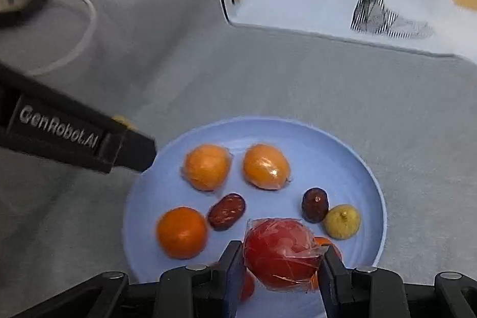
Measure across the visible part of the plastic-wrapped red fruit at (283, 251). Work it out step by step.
True span ≈ 2.7 cm
Opposite edges: (283, 218), (283, 290)
Apparent span = 290 - 218 = 72 px
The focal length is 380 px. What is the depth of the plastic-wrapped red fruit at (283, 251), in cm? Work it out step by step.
Distance from the camera = focal length · true span / apparent span = 380 · 2.7 / 72 = 14.2 cm
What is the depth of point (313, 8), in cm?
54.7
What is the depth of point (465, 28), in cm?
49.4
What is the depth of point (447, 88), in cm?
42.1
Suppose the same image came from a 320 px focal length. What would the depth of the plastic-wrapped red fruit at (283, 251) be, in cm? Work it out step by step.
Distance from the camera = focal length · true span / apparent span = 320 · 2.7 / 72 = 12.0 cm
